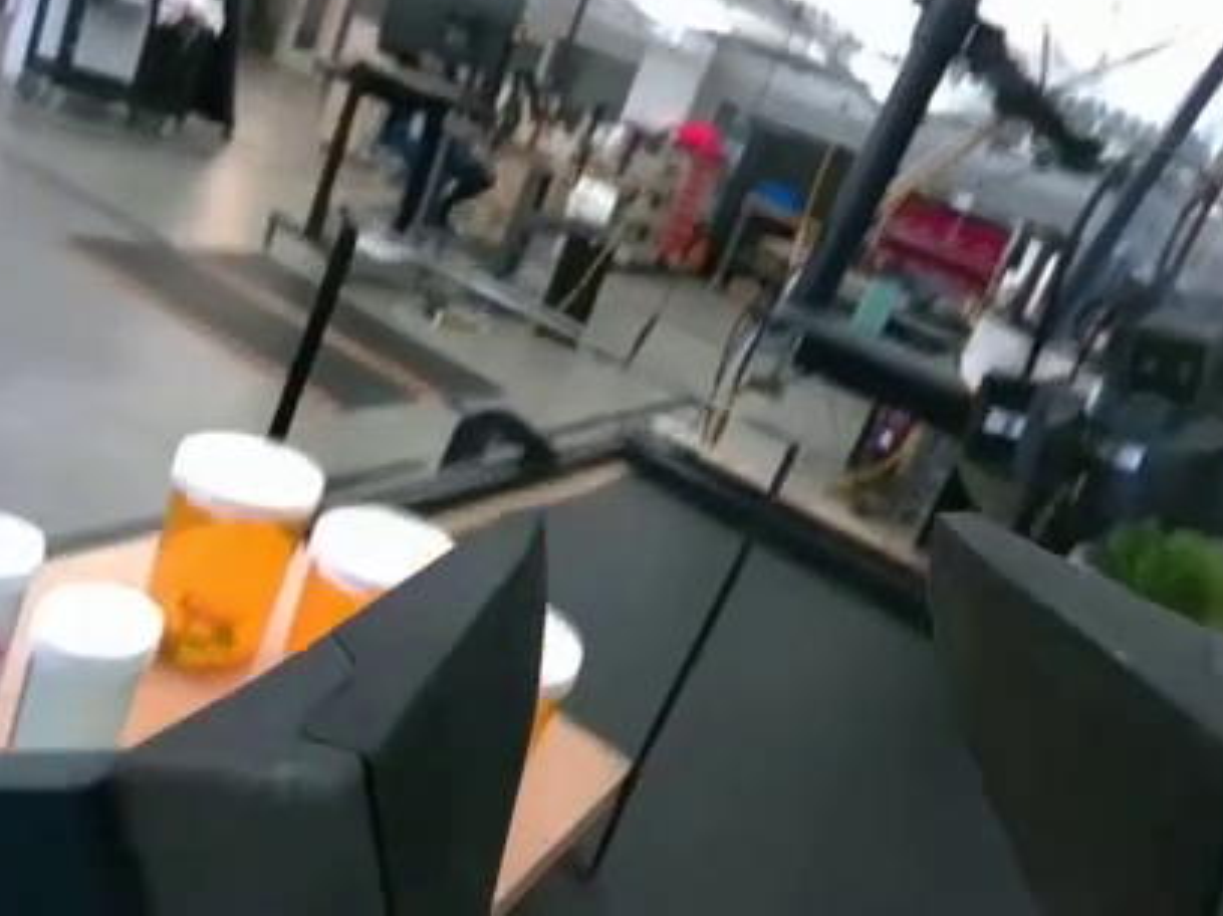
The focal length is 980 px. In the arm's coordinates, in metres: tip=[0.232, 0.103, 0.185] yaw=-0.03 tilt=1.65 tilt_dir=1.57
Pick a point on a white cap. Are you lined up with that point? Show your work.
White cap: pixel (239, 474)
Going straight down, the gripper lands: below the image
Error right in the image ≈ -0.122 m
Error up in the image ≈ 0.225 m
Image right, in the arm's axes = (cos(yaw), sin(yaw)) = (cos(-0.03), sin(-0.03)) = (1.000, -0.030)
Image up, in the arm's axes = (-sin(yaw), cos(yaw)) = (0.030, 1.000)
Move = error right · image right + error up · image up = -0.122 · (1.000, -0.030) + 0.225 · (0.030, 1.000) = (-0.115, 0.229) m
Target = tip + move = (0.232, 0.103) + (-0.115, 0.229) = (0.117, 0.332) m
Length of the move = √((-0.115)² + 0.229²) = 0.256 m
Lined up (within 0.02 m)? 0.256 ≥ 0.02, so no
